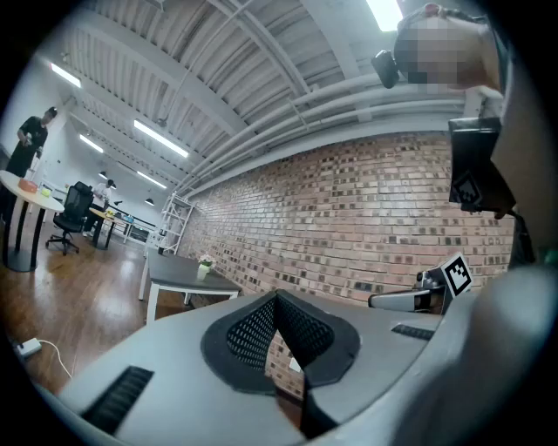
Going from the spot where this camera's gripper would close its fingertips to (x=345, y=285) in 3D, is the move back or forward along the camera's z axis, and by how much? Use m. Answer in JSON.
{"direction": "forward", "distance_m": 0.623}

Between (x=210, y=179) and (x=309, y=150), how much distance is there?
10.073 ft

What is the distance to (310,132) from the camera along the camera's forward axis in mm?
1765

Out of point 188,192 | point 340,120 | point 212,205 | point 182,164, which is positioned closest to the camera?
point 340,120

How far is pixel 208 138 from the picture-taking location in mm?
2325

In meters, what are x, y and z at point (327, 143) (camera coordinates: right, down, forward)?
(0.548, -0.885, 1.306)

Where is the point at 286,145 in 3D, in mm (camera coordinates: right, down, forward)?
(113, -1131, 1776)

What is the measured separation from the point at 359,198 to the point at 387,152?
1.736 feet

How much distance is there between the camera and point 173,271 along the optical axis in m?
0.923

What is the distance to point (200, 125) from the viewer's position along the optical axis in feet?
6.541

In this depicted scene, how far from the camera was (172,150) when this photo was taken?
2806 millimetres

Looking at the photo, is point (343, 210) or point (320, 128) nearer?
point (343, 210)

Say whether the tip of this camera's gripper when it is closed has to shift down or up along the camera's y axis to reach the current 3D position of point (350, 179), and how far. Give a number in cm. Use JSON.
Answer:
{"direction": "up", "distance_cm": 41.0}

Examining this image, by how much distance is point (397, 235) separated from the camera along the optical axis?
25.82 inches

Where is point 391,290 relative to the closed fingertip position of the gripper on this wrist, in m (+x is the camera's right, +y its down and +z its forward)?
(0.634, 0.343, 0.455)

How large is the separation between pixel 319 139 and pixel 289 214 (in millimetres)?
1022

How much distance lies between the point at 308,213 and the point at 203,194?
312.2 centimetres

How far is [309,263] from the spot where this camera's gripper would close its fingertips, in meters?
0.883

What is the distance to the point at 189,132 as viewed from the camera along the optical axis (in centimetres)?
218.4

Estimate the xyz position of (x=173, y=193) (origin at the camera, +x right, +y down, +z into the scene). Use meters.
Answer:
(-2.690, -0.714, 2.818)

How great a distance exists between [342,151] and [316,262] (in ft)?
3.593

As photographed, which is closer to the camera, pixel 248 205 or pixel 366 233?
pixel 366 233

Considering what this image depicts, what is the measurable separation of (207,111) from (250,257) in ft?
6.785

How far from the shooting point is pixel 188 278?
3.030ft

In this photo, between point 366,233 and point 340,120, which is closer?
point 366,233

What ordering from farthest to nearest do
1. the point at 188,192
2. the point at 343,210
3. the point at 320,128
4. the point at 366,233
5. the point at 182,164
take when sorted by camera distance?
the point at 188,192
the point at 182,164
the point at 320,128
the point at 343,210
the point at 366,233

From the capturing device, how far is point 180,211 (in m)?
3.941
